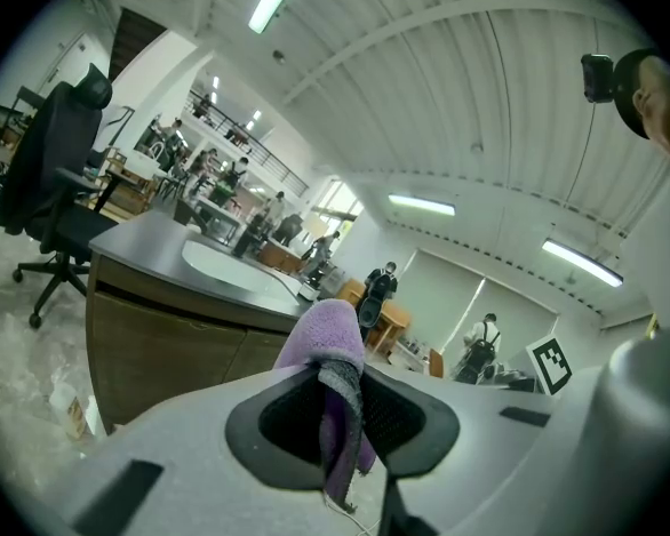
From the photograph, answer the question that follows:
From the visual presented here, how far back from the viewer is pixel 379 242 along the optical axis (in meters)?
4.98

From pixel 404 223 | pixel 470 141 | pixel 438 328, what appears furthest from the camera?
pixel 404 223

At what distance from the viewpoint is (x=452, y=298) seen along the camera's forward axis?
3.46m

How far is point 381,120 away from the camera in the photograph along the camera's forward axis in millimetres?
1913

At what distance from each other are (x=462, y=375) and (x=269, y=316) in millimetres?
2669

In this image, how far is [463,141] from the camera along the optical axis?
1453 millimetres

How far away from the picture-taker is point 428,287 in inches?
153.12

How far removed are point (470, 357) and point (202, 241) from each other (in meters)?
2.92

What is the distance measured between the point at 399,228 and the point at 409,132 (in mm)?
3076

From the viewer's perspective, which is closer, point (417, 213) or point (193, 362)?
point (193, 362)

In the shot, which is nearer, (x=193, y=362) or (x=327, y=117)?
(x=193, y=362)

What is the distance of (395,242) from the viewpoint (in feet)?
15.44

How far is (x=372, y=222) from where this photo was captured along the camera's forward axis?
5.32 m

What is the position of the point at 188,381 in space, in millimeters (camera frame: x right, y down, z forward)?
(-428, 324, 353)

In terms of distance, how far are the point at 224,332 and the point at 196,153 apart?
8.62 m

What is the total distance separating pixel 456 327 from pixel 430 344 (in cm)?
68.8

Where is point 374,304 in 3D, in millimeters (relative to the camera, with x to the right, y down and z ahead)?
(695, 641, 2963)

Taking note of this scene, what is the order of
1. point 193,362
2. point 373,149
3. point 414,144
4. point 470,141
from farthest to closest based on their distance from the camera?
point 373,149, point 414,144, point 470,141, point 193,362

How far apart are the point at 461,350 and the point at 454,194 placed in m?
3.03

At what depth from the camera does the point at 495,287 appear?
9.647 feet

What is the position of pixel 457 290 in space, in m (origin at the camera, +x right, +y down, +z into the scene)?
(2.782, 0.493, 3.438)

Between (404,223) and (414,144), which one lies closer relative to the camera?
(414,144)

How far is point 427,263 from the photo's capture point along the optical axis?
4.09 metres
